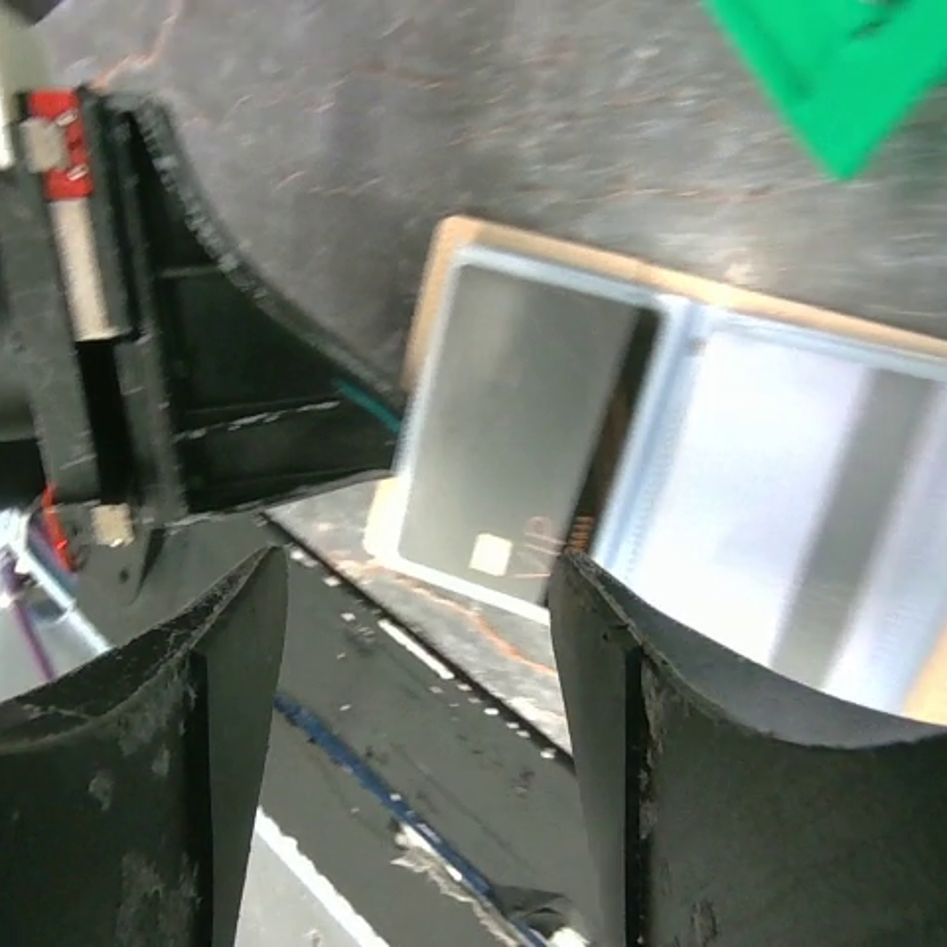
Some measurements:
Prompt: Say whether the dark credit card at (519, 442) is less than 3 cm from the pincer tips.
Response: nope

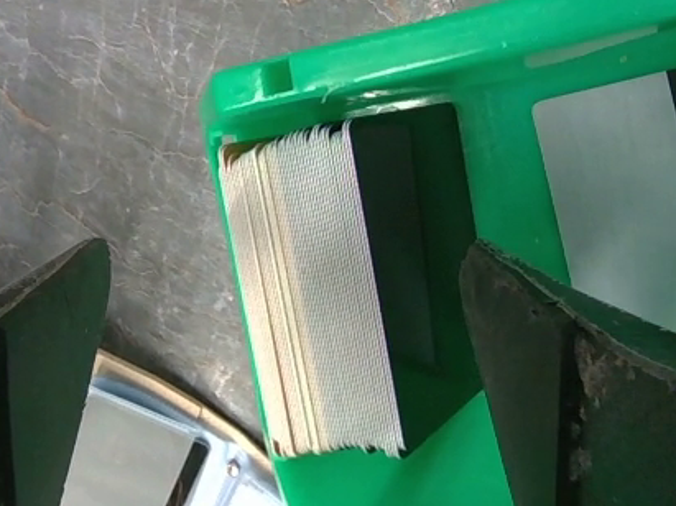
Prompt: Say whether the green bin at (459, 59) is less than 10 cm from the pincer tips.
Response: yep

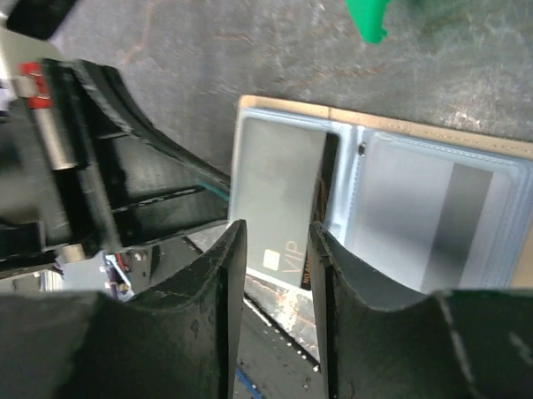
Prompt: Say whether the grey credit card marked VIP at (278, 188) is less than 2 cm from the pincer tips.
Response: nope

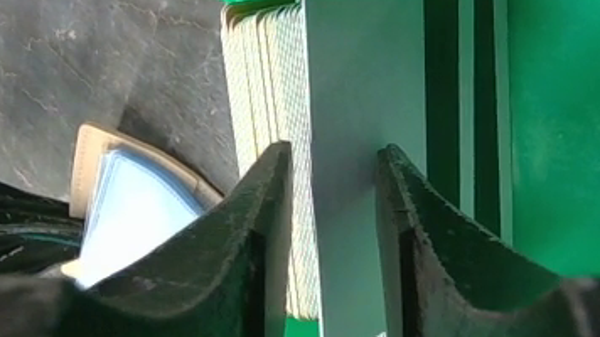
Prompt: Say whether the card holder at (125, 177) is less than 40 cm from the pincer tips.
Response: yep

